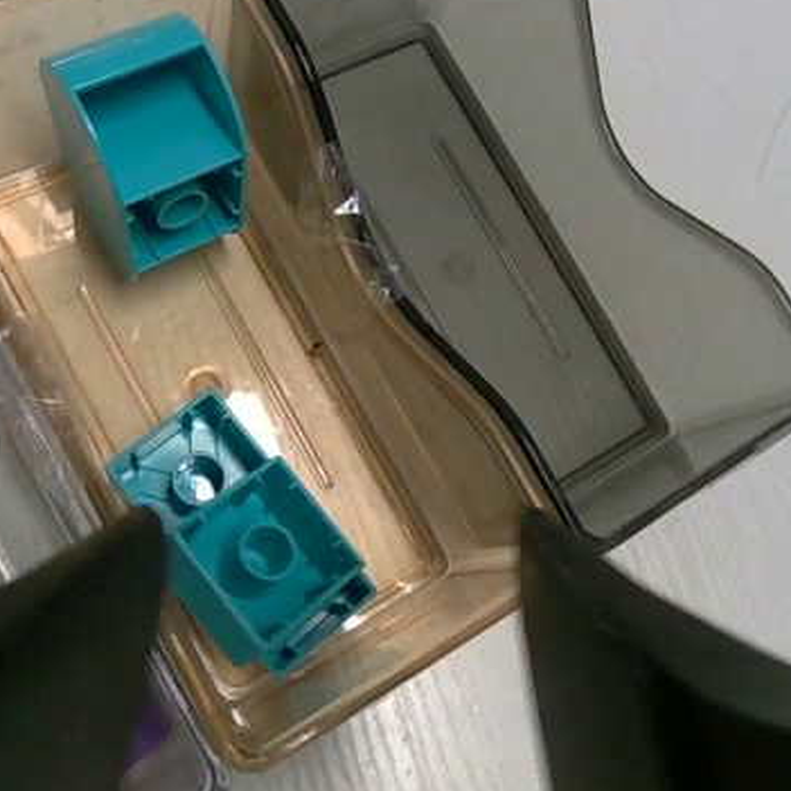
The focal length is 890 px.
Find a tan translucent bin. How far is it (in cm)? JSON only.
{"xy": [273, 316], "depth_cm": 24.6}
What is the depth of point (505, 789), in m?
0.237
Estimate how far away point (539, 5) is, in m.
0.232
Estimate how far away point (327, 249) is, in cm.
21.3
